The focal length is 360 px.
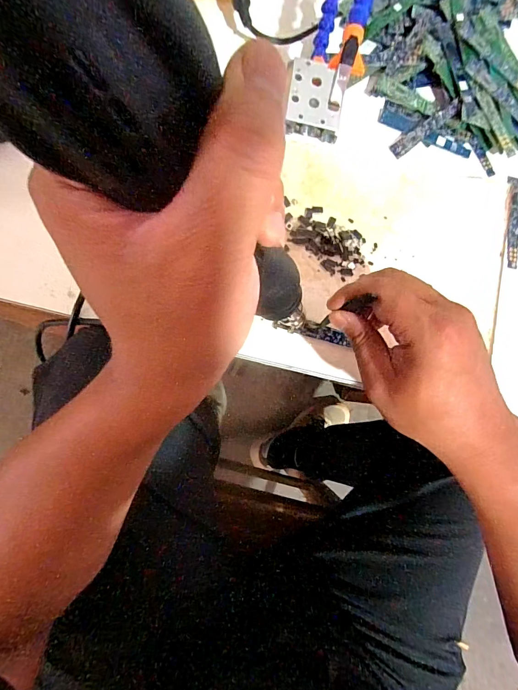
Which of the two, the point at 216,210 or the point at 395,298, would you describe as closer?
the point at 216,210

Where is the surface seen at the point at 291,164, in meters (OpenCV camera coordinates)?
(0.031, -0.171, 0.341)

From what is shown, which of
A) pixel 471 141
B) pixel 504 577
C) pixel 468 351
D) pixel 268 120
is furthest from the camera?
pixel 471 141

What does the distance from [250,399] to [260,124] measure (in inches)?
36.74

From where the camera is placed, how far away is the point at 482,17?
36.6 cm

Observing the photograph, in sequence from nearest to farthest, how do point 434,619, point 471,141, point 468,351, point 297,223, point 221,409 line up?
point 468,351, point 297,223, point 471,141, point 434,619, point 221,409

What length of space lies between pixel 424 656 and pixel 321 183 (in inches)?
21.66

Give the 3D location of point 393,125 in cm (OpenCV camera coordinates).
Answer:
(13.8, -22.6, 37.0)

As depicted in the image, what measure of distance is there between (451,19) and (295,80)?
181 mm

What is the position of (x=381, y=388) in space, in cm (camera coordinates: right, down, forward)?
(8.0, 2.8, 23.4)

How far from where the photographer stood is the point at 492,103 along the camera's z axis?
1.187ft

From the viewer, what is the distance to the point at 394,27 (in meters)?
0.37

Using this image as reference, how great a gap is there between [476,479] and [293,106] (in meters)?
0.34

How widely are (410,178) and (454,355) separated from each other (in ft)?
0.76

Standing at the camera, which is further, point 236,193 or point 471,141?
point 471,141

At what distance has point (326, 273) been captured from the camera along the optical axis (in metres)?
0.33

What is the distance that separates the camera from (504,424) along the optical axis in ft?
0.75

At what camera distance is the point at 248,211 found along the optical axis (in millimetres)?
96

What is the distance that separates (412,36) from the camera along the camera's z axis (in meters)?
0.36

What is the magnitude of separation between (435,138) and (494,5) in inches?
6.15

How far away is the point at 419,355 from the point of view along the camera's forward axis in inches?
8.18

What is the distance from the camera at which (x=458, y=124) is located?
36.9cm

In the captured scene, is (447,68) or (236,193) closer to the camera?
(236,193)
